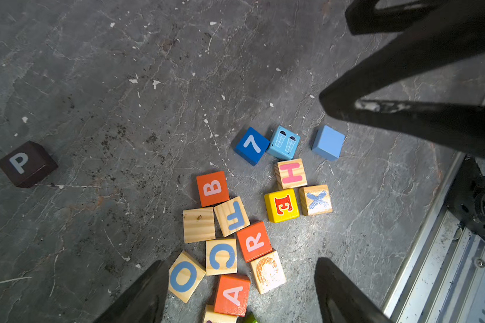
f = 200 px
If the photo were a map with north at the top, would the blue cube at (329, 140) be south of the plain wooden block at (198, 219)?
No
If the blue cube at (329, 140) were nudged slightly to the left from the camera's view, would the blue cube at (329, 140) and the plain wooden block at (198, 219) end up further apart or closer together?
Closer together
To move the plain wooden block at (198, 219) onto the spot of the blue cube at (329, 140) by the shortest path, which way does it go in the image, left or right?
Right
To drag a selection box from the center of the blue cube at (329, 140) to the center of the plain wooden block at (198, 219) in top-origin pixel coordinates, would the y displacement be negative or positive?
Positive
